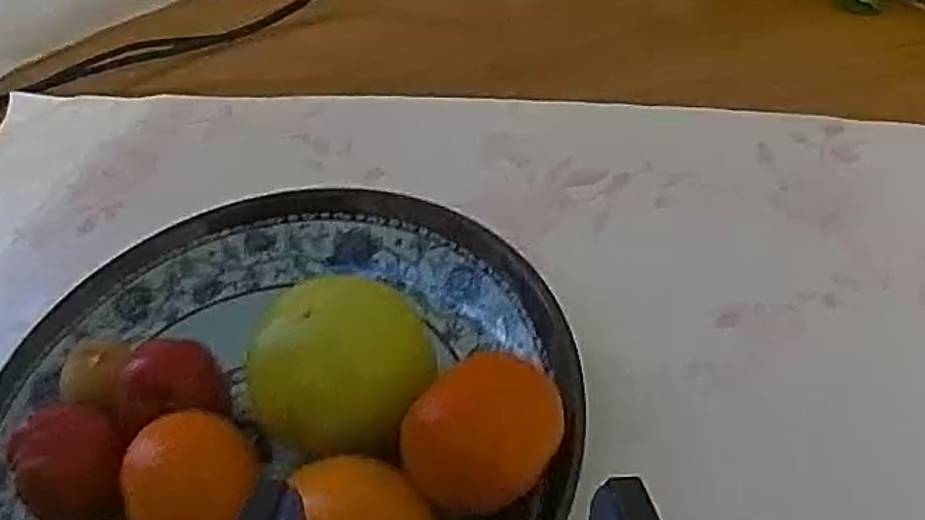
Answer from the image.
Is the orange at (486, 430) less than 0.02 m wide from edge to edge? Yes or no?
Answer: no
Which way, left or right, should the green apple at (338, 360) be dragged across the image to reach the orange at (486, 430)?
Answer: right
